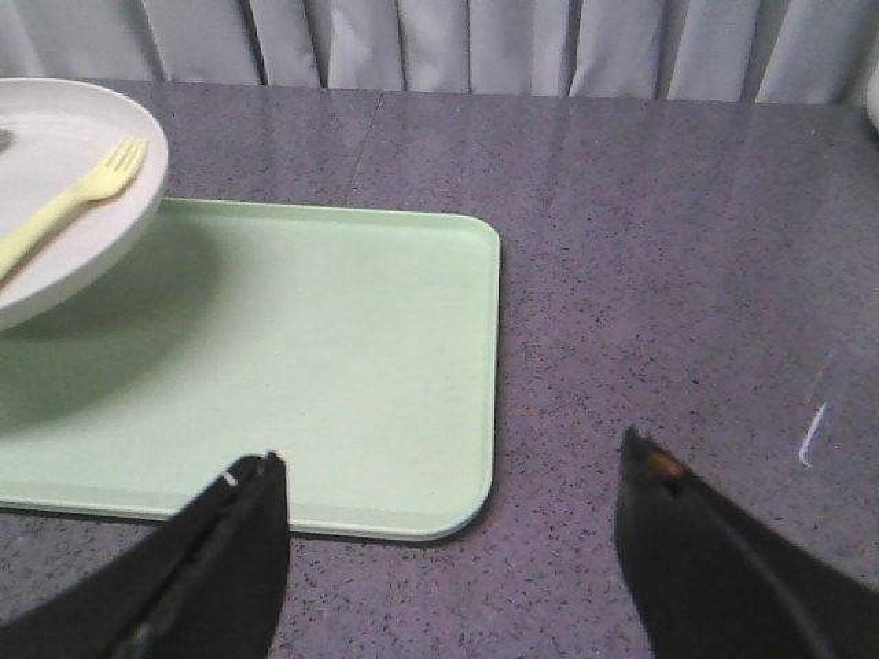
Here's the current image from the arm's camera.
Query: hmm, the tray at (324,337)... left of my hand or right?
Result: left
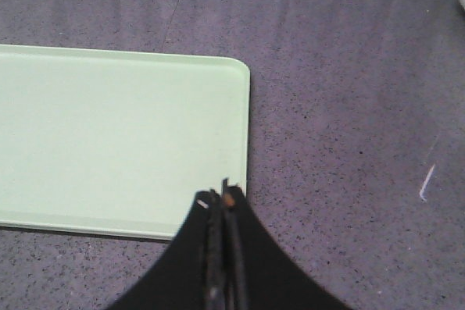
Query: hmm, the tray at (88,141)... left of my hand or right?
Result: left
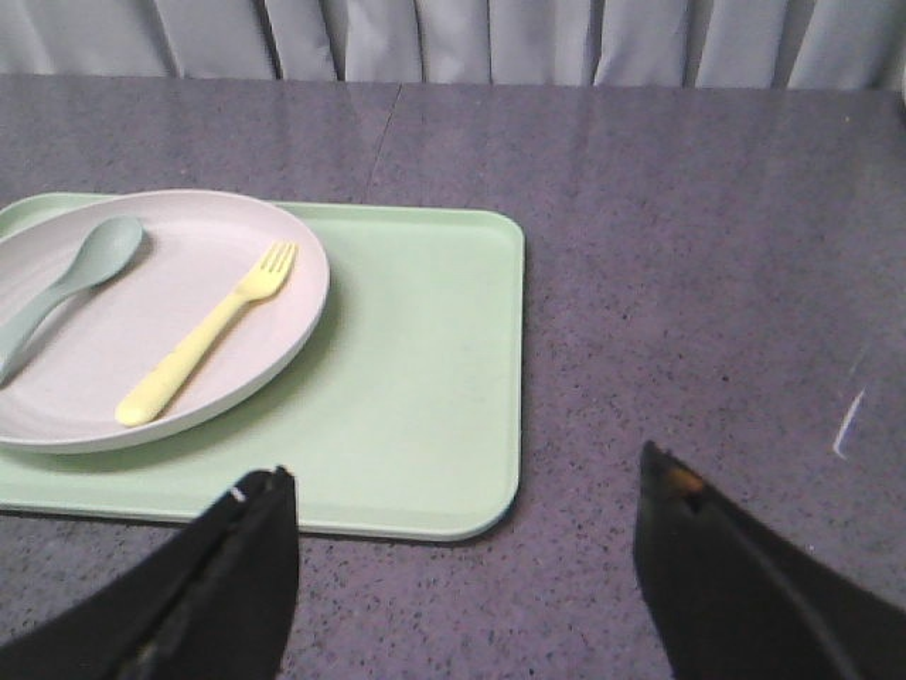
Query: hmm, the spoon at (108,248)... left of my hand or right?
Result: left
